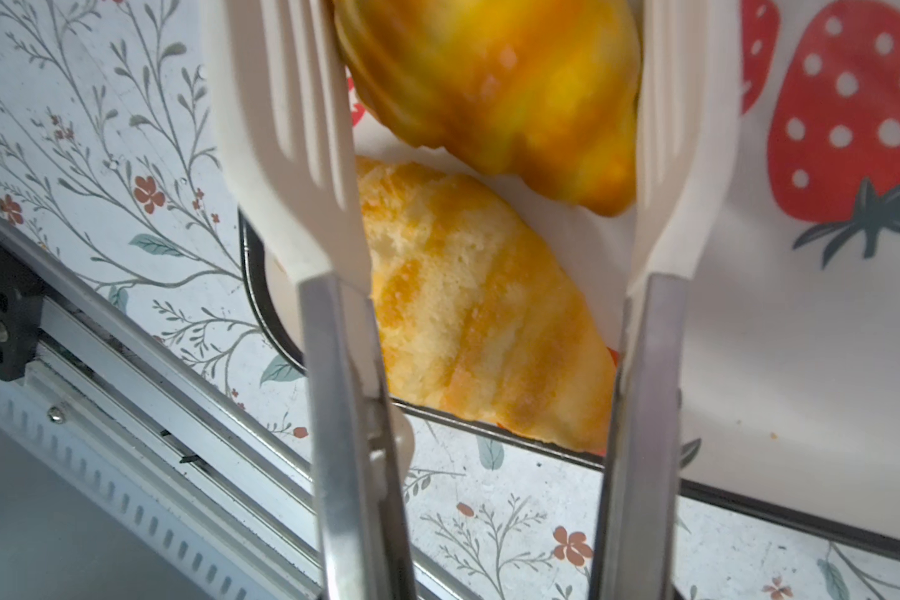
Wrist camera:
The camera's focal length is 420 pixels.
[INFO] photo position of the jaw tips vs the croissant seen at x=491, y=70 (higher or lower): lower
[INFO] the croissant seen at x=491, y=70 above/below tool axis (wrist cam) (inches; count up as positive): +3.6
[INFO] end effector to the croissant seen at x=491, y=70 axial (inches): 1.9
